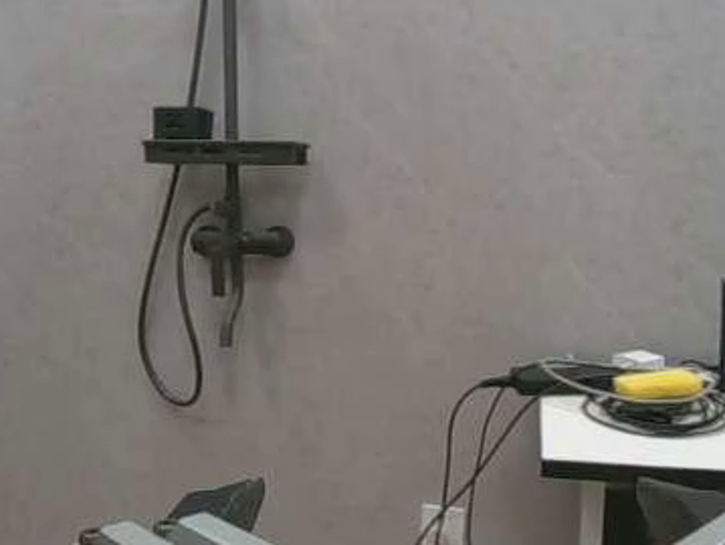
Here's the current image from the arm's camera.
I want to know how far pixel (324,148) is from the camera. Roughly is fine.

It's 148 cm away.

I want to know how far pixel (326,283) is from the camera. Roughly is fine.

It's 151 cm away.

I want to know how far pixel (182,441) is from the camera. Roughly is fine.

It's 162 cm away.

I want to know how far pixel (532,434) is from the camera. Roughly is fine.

It's 144 cm away.

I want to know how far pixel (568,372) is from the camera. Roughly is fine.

It's 121 cm away.

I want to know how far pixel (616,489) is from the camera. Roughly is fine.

It's 120 cm away.

